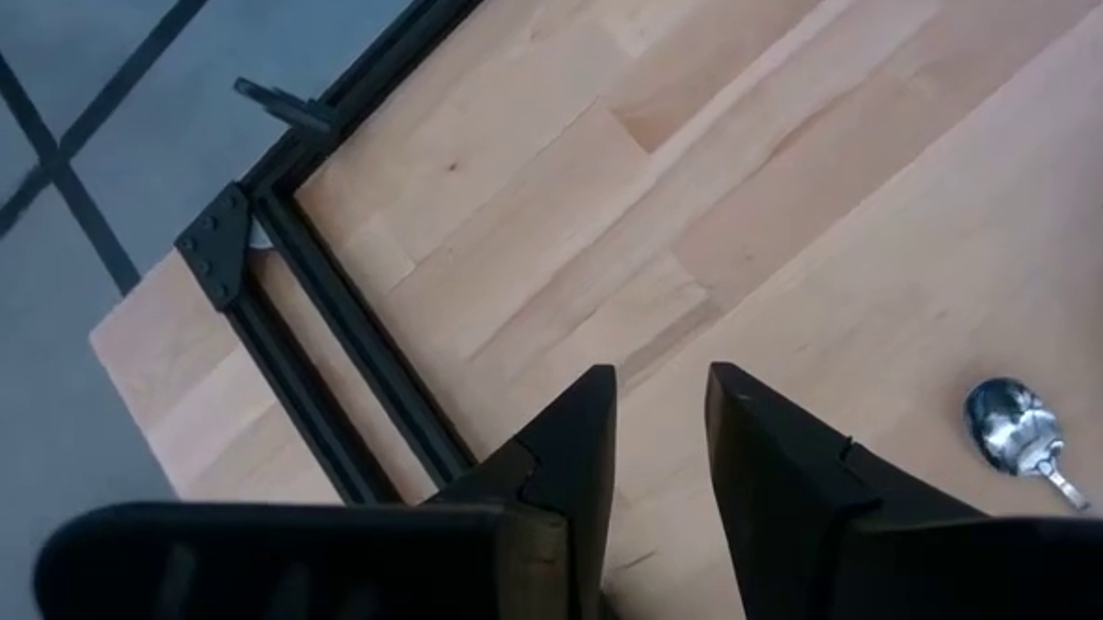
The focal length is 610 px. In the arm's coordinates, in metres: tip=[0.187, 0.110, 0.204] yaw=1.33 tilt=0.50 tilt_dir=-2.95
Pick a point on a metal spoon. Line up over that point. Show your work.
Metal spoon: pixel (1016, 432)
Going straight down, the gripper lands at: (714, 368)
Offset right in the image ≈ 0.138 m
Offset up in the image ≈ -0.028 m
Image right, in the arm's axes = (cos(yaw), sin(yaw)) = (cos(1.33), sin(1.33)) = (0.238, 0.971)
Image up, in the arm's axes = (-sin(yaw), cos(yaw)) = (-0.971, 0.238)
Move = offset right × image right + offset up × image up = 0.138 × (0.238, 0.971) + (-0.028) × (-0.971, 0.238) = (0.060, 0.127) m
Goal = tip + move = (0.187, 0.110) + (0.060, 0.127) = (0.247, 0.237) m
Distance to move = √(0.060² + 0.127²) = 0.140 m
Lined up already (within 0.02 m)? 0.140 ≥ 0.02, so no
